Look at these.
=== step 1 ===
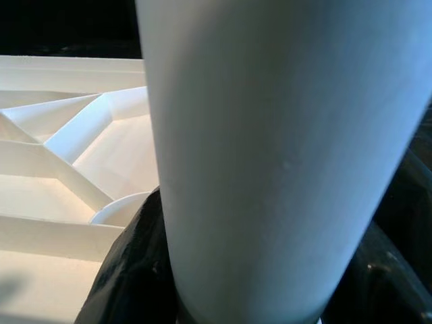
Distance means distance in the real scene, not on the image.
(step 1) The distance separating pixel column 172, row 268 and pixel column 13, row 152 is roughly 20 centimeters.
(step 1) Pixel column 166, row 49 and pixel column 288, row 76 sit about 2 centimeters from each other.
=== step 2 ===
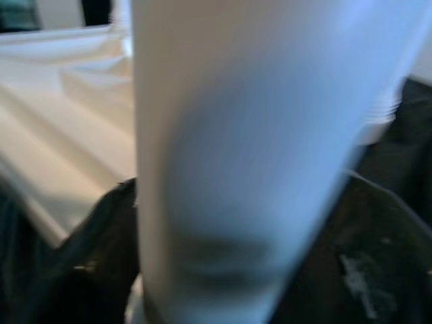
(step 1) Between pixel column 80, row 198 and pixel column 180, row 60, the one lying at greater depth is pixel column 80, row 198.
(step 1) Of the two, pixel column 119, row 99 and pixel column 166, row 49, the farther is pixel column 119, row 99.
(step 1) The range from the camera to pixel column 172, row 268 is 6 centimeters.
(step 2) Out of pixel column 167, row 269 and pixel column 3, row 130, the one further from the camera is pixel column 3, row 130.
